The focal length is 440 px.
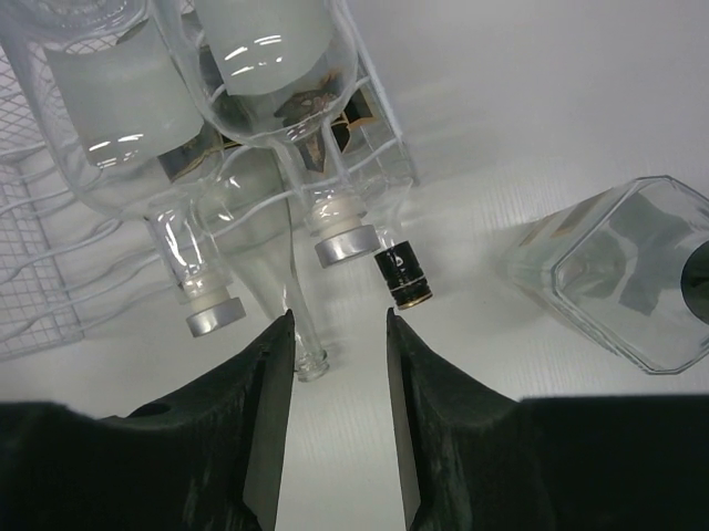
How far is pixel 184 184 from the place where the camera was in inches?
10.15

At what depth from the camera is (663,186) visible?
0.170 m

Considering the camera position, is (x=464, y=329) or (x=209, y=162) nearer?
(x=209, y=162)

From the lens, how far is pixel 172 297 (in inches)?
16.37

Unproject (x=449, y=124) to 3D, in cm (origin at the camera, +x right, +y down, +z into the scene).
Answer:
(7.8, -12.3, 37.1)

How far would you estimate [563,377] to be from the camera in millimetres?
359

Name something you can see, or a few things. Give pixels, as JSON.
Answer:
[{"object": "clear bottles", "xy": [266, 51]}, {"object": "dark-and-gold labels", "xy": [352, 107]}]

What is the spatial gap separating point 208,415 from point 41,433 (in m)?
0.035

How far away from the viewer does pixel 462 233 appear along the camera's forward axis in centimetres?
37.0

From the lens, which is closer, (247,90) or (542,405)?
(542,405)

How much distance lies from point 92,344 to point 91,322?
0.073 feet

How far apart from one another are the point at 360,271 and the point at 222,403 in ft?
1.014

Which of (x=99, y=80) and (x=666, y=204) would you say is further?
(x=99, y=80)

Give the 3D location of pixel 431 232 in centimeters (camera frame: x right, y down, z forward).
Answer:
(6.4, -3.0, 37.4)

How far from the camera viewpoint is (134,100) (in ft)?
0.796

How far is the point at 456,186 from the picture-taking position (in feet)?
1.214

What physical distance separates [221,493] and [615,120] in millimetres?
395

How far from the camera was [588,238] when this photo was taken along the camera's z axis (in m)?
0.178
